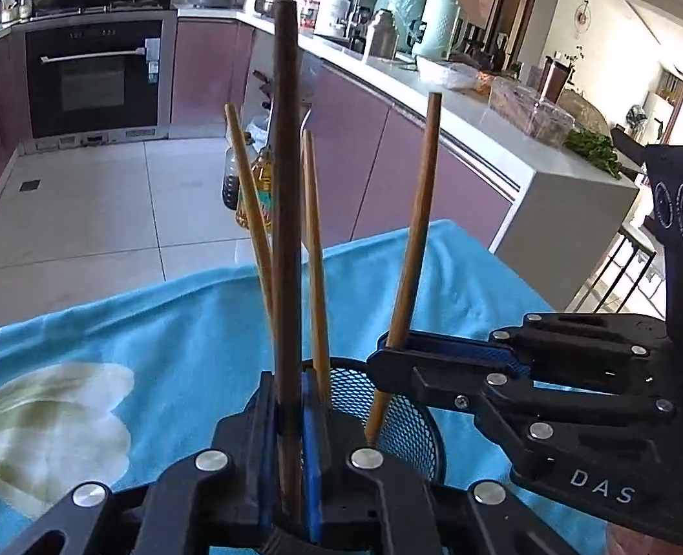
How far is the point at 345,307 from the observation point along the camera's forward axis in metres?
0.35

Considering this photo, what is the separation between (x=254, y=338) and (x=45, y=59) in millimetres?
2063

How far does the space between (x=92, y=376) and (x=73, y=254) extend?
1284 mm

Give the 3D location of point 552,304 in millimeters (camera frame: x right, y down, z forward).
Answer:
(571, 70, 963)

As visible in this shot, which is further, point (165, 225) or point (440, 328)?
point (165, 225)

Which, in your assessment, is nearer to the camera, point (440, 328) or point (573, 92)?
point (440, 328)

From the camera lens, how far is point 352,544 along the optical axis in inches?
2.54

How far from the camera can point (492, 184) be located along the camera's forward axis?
25.39 inches

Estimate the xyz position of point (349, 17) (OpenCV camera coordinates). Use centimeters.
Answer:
(6.9, -102.6, 133.9)

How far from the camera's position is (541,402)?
10.8 centimetres

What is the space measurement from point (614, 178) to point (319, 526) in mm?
1029

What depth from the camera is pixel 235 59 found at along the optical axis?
1.86 metres

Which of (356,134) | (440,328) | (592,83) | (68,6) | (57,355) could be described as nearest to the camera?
(57,355)

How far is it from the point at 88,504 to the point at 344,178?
1104 millimetres

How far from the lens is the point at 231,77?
1952 millimetres

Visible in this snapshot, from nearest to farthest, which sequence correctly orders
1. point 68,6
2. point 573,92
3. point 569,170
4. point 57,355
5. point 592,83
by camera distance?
1. point 57,355
2. point 569,170
3. point 68,6
4. point 573,92
5. point 592,83

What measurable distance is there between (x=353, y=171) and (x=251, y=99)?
3.457ft

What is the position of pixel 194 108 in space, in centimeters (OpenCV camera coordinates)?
(-79.6, -95.5, 198.1)

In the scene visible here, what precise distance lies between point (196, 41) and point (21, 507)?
2143 mm

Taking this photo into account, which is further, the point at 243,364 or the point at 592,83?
the point at 592,83

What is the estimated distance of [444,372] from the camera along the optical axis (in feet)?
0.45

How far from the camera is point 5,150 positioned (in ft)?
4.53

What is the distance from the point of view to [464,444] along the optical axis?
0.27 metres
